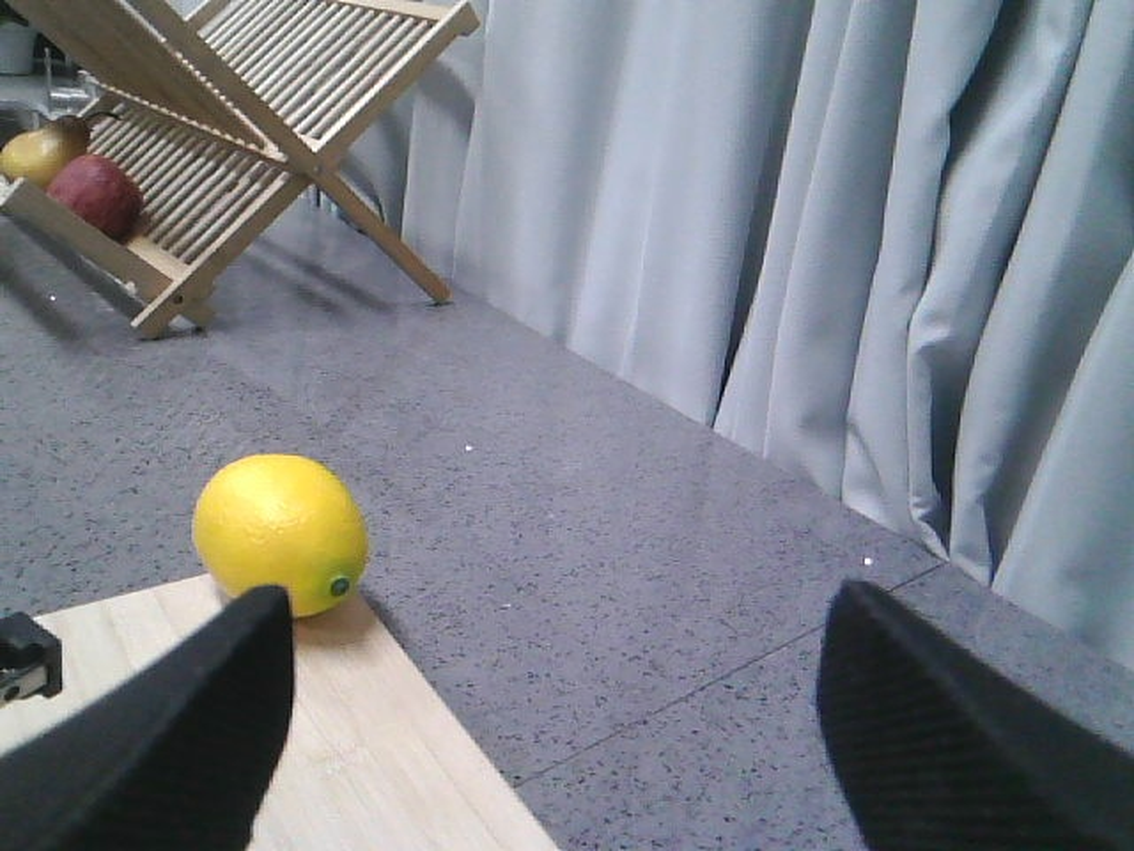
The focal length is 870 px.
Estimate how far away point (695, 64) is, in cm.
62.8
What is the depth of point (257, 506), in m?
0.36
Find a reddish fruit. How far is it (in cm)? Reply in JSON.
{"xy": [93, 187], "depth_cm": 74.2}
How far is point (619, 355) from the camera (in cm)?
75.5
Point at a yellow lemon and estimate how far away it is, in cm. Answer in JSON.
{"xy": [277, 522], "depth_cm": 35.4}
